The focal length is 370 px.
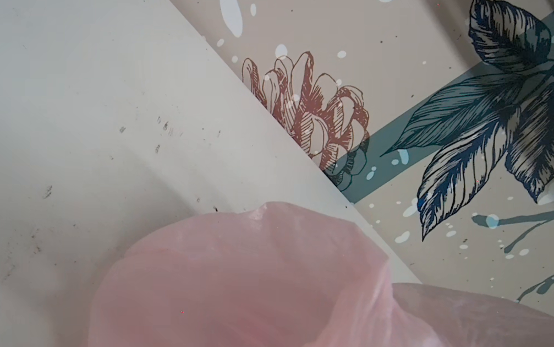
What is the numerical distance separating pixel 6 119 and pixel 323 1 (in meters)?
0.44

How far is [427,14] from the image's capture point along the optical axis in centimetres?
56.4

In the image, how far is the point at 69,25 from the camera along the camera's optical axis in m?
0.34

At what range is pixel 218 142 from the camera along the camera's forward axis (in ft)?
1.50

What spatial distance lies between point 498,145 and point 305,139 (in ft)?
0.90

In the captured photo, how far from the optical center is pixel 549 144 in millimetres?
651

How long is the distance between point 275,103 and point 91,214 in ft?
1.35

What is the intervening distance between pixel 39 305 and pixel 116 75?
0.24 meters

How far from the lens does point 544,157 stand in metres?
0.66

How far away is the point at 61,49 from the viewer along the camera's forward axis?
0.32m

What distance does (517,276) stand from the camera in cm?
78.5

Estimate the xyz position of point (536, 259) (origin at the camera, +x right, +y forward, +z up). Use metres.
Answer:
(0.435, 0.762, -0.149)

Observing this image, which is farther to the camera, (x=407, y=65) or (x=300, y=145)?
(x=300, y=145)

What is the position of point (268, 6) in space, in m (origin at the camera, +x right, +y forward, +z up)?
(-0.020, 0.558, 0.213)

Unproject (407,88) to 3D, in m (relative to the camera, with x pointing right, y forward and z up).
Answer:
(0.176, 0.614, 0.108)

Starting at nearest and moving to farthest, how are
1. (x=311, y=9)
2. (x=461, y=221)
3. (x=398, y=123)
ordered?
(x=311, y=9) < (x=398, y=123) < (x=461, y=221)

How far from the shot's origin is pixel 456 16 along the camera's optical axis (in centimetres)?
56.6

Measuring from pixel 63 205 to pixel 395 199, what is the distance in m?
0.59

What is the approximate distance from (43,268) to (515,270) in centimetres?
81.0

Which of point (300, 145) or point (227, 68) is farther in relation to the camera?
point (300, 145)

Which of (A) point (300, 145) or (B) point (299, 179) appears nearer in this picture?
(B) point (299, 179)

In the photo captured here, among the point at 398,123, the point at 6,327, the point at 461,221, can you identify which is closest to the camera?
the point at 6,327

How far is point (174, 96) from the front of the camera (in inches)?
16.91
